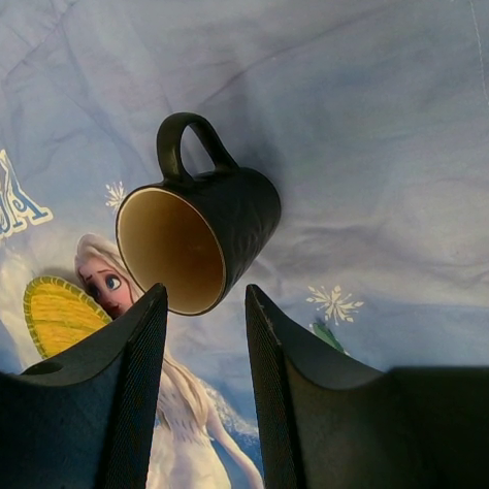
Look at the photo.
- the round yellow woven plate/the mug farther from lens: The round yellow woven plate.
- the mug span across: 0.063 meters.
